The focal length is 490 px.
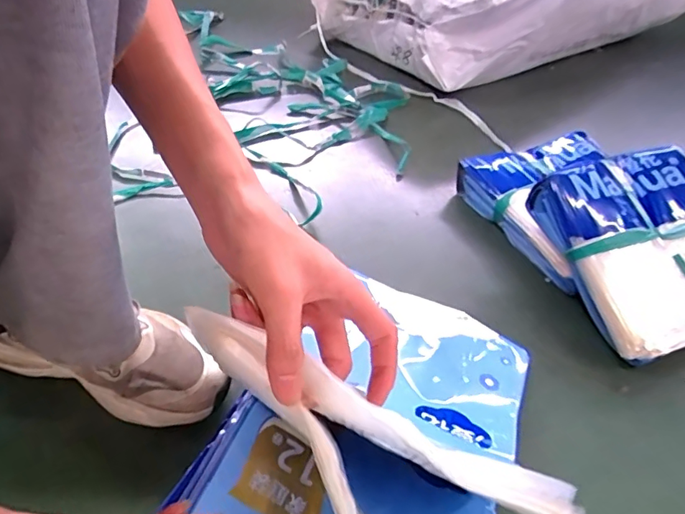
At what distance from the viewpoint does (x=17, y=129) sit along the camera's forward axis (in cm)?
22.9

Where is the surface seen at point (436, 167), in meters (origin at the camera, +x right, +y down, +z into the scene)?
(0.137, -0.138, 0.779)

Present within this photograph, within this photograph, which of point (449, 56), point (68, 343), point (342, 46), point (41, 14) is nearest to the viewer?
point (41, 14)

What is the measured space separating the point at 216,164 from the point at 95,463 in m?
0.334

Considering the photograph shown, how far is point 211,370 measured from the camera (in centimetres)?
44.4

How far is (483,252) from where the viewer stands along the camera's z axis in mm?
695

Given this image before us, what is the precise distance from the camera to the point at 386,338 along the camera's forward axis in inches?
11.56

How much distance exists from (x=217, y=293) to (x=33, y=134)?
38.4 cm

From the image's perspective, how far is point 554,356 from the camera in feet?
1.947

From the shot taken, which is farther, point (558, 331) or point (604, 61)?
point (604, 61)

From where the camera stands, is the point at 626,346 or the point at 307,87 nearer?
the point at 626,346

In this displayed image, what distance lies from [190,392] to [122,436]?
0.095 meters

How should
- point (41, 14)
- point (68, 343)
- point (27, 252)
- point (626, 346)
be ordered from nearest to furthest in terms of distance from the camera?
point (41, 14) < point (27, 252) < point (68, 343) < point (626, 346)

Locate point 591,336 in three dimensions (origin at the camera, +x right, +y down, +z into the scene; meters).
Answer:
(0.272, 0.089, 0.608)

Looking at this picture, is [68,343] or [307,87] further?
[307,87]

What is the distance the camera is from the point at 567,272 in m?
0.614

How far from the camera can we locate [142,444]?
1.468ft

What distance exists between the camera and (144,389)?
423 millimetres

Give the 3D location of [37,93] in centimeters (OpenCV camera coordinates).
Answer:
(-13.7, -7.4, 19.7)

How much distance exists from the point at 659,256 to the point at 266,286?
1.713 ft

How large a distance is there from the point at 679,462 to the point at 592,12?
0.825 m

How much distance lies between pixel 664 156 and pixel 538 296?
8.86 inches

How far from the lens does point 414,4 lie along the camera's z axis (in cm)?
87.8
